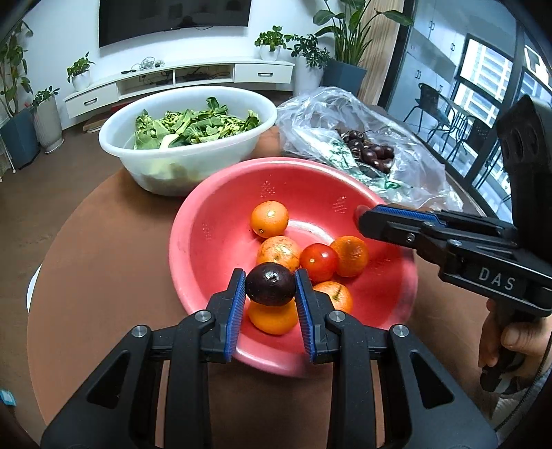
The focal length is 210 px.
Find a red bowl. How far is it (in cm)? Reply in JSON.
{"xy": [214, 221], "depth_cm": 18.1}
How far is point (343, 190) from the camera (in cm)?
21.0
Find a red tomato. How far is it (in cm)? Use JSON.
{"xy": [319, 261], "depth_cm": 16.3}
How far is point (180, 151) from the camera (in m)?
0.161
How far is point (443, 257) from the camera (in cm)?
8.2
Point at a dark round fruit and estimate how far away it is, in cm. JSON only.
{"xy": [270, 284], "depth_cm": 11.1}
